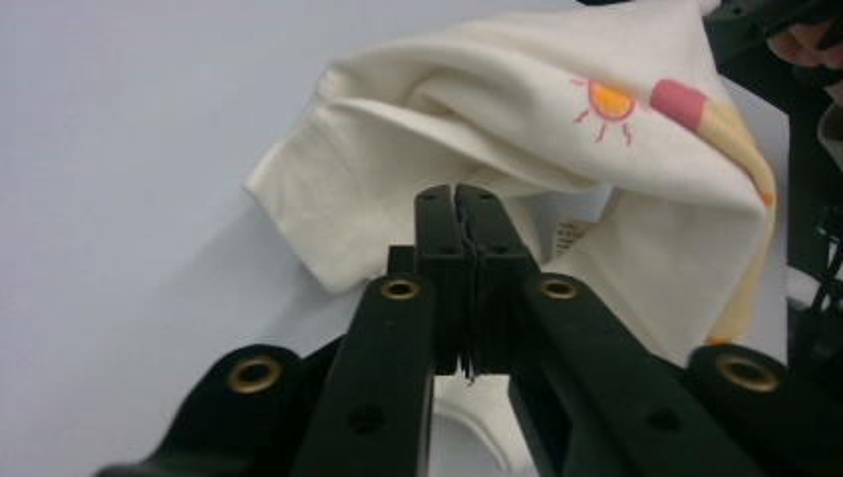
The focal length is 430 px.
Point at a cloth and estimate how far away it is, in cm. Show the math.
Location: (521, 104)
Edge pixels: (310, 104), (774, 200)
Size in the image = sqrt((774 - 310)^2 + (200 - 104)^2) = 474 px
Physical size: about 13.7 cm
Distance from the camera = focal length * physical size / size in the image = 430 * 13.7 / 474 = 12.4 cm
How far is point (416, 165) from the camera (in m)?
0.154
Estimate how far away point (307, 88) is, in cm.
24.6
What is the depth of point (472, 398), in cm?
16.0
